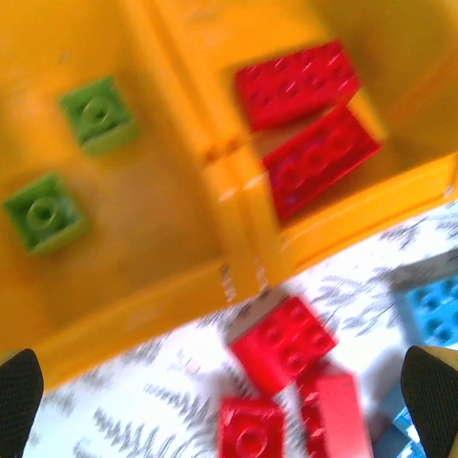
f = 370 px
**Question:** Relative to the gripper, is the orange bin at pixel 183,239 on the left?
**Answer:** yes

**Question:** To get my fingers lined up with the red lego at pixel 282,90, which way and how far do I move sideways?
**Answer:** right by 3.6 cm

**Question:** how much left or right till im lined up with the blue brick at pixel 446,312
**Answer:** right by 11.6 cm

